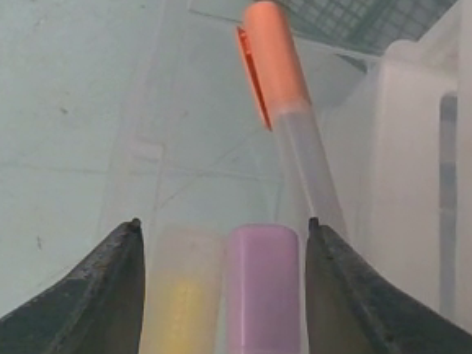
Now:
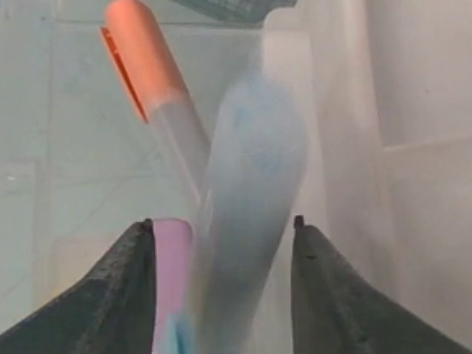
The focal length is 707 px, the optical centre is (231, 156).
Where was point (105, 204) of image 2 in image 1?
[174, 199]
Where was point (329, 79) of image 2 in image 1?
out of view
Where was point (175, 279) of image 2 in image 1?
[280, 288]
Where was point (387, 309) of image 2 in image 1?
on the gripper
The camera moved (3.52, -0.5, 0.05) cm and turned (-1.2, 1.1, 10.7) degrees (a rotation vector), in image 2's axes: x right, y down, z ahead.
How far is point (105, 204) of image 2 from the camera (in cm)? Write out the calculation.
In image 1: (174, 199)
Lens distortion: small
Corrected for the turn = (174, 199) rotated by (1.2, -1.1, -10.7) degrees = (168, 195)
Shift in x = 168 - 105 = 63 px
Pixels from centre = 168 - 231 = -63 px
Depth = (focal length × move right - pixels from centre × move ahead) / shift = (707 × 3.52 - (-63) × 0.05) / 63 = (2488.64 - (-3.15)) / 63 = 2491.79 / 63 = 39.6 cm
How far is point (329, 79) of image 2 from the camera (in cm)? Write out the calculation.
In image 1: out of view, so can't triangulate
Estimated depth ≈ 20.2 cm
